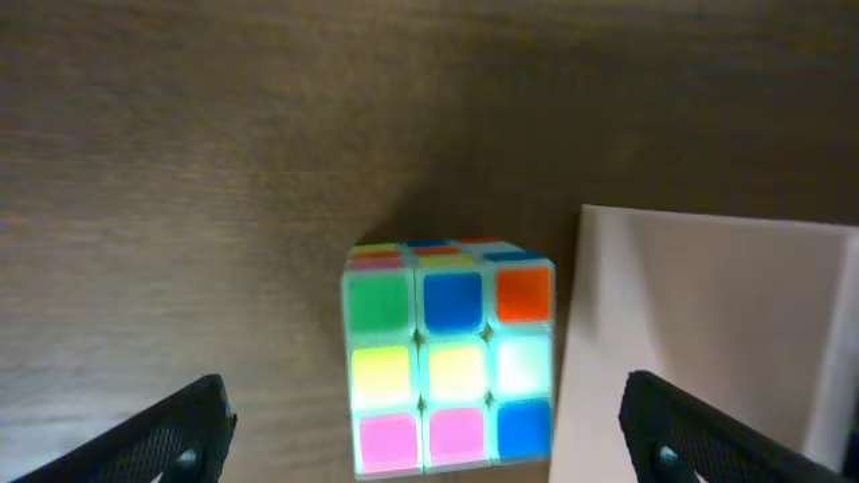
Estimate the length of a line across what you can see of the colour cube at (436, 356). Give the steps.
Real size ≈ 5.6 cm
Endpoints: (348, 363), (551, 347)
Apparent size = sqrt((551 - 348)^2 + (363 - 347)^2) = 204 px
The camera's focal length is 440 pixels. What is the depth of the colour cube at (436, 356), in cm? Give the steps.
Depth = focal length * real size / apparent size = 440 * 5.6 / 204 = 12.1 cm
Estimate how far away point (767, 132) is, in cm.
18.4
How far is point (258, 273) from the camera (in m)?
0.165
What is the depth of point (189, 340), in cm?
16.4
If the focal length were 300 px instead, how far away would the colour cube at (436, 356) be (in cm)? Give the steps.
Depth = focal length * real size / apparent size = 300 * 5.6 / 204 = 8.2 cm
